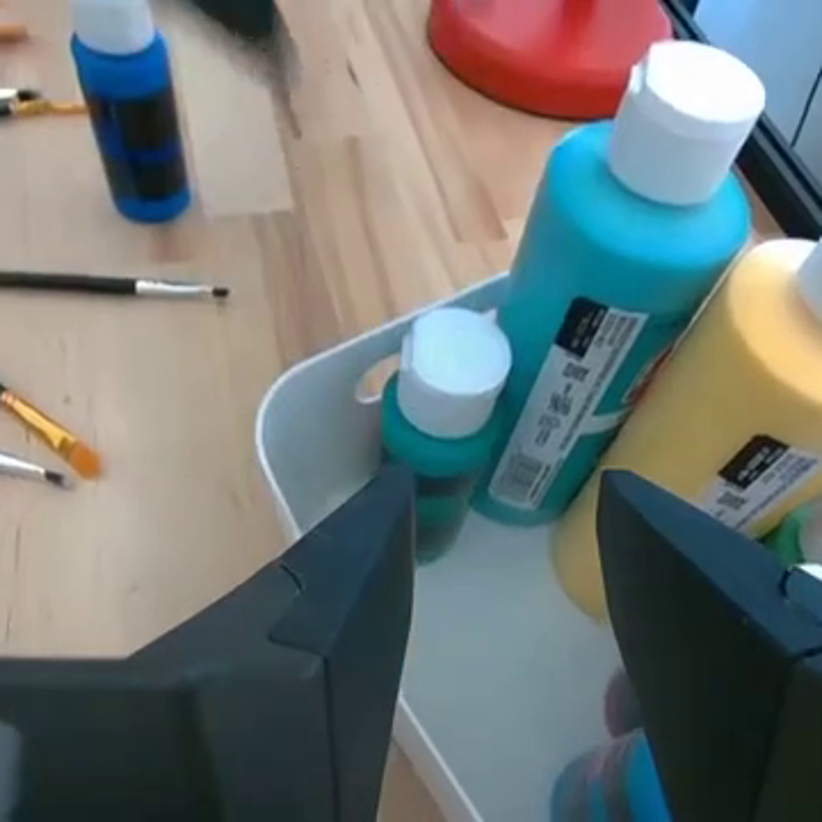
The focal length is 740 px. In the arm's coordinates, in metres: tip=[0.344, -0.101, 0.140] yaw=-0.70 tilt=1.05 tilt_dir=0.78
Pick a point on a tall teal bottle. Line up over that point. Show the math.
Tall teal bottle: pixel (603, 343)
Where the gripper would land: (427, 739)
Gap right in the image ≈ 0.033 m
Gap up in the image ≈ 0.073 m
Image right, in the arm's axes = (cos(yaw), sin(yaw)) = (cos(-0.70), sin(-0.70)) = (0.765, -0.644)
Image up, in the arm's axes = (-sin(yaw), cos(yaw)) = (0.644, 0.765)
Move = gap right * image right + gap up * image up = 0.033 * (0.765, -0.644) + 0.073 * (0.644, 0.765) = (0.072, 0.035) m
Goal = tip + move = (0.344, -0.101) + (0.072, 0.035) = (0.416, -0.066) m
Distance to move = sqrt(0.072^2 + 0.035^2) = 0.080 m
Already lined up (within 0.02 m)? 0.080 >= 0.02, so no
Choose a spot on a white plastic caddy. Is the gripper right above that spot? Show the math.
White plastic caddy: pixel (323, 412)
Where the gripper would land: (427, 739)
Gap right in the image ≈ -0.035 m
Gap up in the image ≈ 0.084 m
Image right, in the arm's axes = (cos(yaw), sin(yaw)) = (cos(-0.70), sin(-0.70)) = (0.765, -0.644)
Image up, in the arm's axes = (-sin(yaw), cos(yaw)) = (0.644, 0.765)
Move = gap right * image right + gap up * image up = -0.035 * (0.765, -0.644) + 0.084 * (0.644, 0.765) = (0.027, 0.087) m
Goal = tip + move = (0.344, -0.101) + (0.027, 0.087) = (0.371, -0.014) m
Distance to move = sqrt(0.027^2 + 0.087^2) = 0.091 m
Lined up (within 0.02 m)? 0.091 >= 0.02, so no
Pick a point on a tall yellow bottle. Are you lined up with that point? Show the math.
Tall yellow bottle: pixel (798, 423)
Where the gripper would land: (427, 739)
Gap right in the image ≈ 0.064 m
Gap up in the image ≈ 0.039 m
Image right, in the arm's axes = (cos(yaw), sin(yaw)) = (cos(-0.70), sin(-0.70)) = (0.765, -0.644)
Image up, in the arm's axes = (-sin(yaw), cos(yaw)) = (0.644, 0.765)
Move = gap right * image right + gap up * image up = 0.064 * (0.765, -0.644) + 0.039 * (0.644, 0.765) = (0.074, -0.011) m
Goal = tip + move = (0.344, -0.101) + (0.074, -0.011) = (0.418, -0.112) m
Distance to move = sqrt(0.074^2 + (-0.011)^2) = 0.075 m
Lined up (within 0.02 m)? 0.075 >= 0.02, so no
